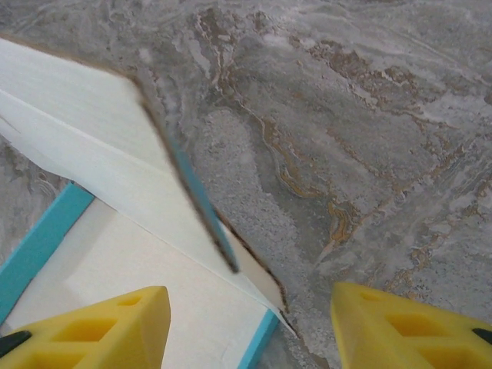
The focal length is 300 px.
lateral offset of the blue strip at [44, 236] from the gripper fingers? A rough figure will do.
left by 17 cm
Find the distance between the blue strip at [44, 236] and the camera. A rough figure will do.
approximately 25 cm
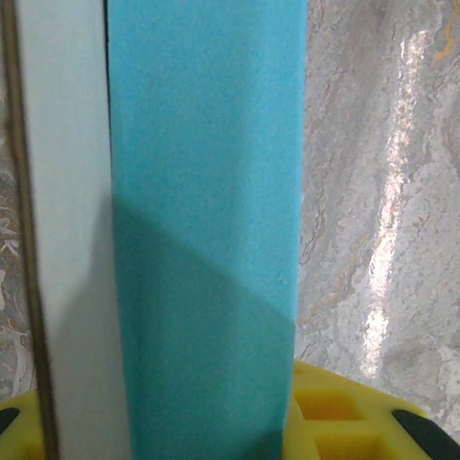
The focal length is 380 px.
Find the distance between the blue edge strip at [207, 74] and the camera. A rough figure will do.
approximately 5 cm
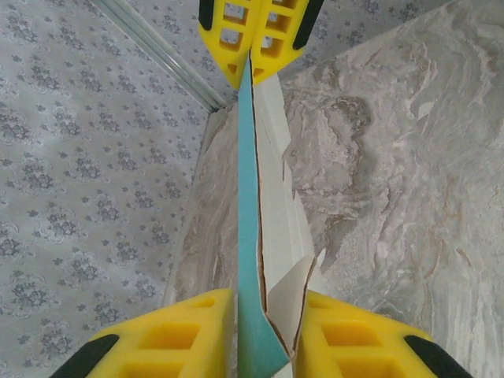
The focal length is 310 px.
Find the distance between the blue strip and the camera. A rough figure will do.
approximately 7 cm
